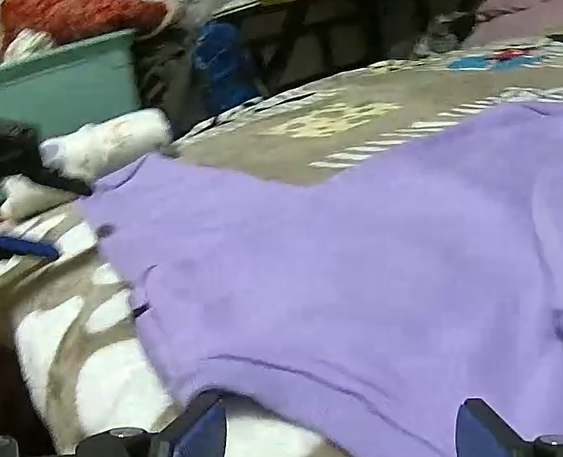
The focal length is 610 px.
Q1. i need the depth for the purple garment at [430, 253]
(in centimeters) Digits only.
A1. 31.6

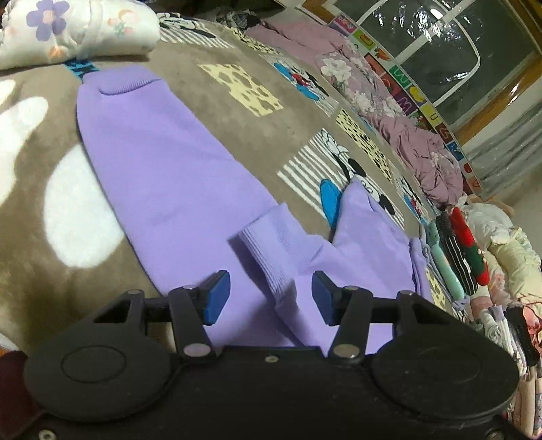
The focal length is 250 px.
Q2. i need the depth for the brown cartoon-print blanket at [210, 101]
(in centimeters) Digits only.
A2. 30.4

